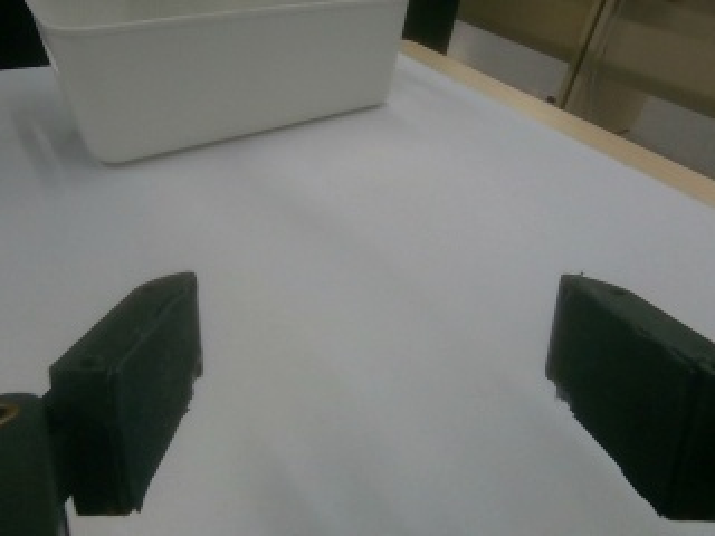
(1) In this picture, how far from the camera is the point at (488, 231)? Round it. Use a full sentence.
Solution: The estimated depth of the point at (488, 231) from the camera is 31 centimeters.
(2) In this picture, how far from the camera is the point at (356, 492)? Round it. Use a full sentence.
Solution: The estimated depth of the point at (356, 492) from the camera is 18 centimeters.
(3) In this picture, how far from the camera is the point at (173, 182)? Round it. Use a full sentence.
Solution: The estimated depth of the point at (173, 182) from the camera is 32 centimeters.
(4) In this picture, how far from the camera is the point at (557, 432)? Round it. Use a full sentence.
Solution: The estimated depth of the point at (557, 432) from the camera is 21 centimeters.
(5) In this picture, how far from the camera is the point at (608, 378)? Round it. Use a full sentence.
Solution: The estimated depth of the point at (608, 378) from the camera is 9 centimeters.
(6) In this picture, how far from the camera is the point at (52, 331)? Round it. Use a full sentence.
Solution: The estimated depth of the point at (52, 331) from the camera is 22 centimeters.
